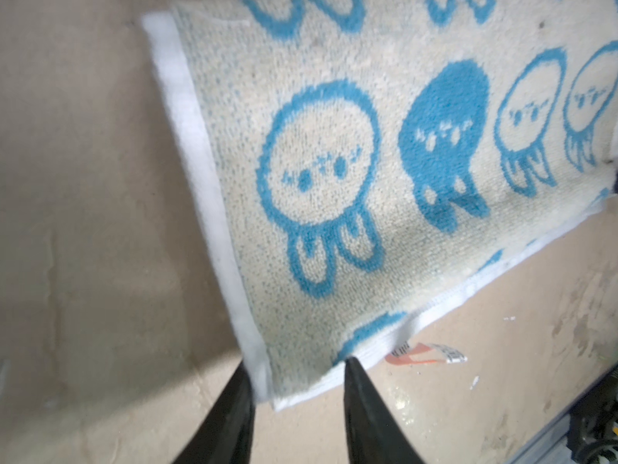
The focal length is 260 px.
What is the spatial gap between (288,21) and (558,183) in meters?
0.167

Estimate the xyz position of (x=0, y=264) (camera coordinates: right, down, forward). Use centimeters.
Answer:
(-8.8, 0.9, 7.1)

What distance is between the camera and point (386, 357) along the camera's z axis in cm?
14.5

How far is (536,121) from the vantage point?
133mm

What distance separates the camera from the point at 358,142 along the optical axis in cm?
9.2

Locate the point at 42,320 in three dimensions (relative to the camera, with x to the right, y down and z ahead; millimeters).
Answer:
(-82, 25, 78)

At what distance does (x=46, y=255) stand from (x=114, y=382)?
4.7 cm

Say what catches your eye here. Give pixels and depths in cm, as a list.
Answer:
- orange tag (425, 356): 15.8 cm

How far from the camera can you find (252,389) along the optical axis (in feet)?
0.243

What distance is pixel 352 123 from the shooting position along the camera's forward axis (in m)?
0.089

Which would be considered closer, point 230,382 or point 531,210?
point 230,382

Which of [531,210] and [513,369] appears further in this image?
[513,369]

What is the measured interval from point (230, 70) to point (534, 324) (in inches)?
10.53

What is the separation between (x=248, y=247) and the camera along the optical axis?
8.8cm

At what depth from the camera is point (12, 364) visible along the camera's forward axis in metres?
0.077

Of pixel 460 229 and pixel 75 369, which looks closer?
pixel 75 369

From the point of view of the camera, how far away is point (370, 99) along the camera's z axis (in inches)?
3.53

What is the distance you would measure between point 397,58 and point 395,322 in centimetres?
9.4
